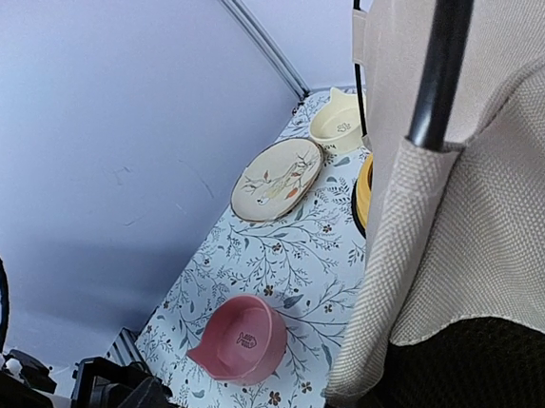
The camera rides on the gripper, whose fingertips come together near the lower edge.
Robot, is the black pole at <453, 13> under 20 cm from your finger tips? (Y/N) Y
